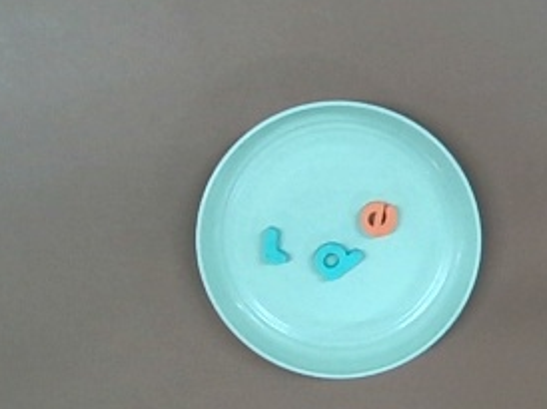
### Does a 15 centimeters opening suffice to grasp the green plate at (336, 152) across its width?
no

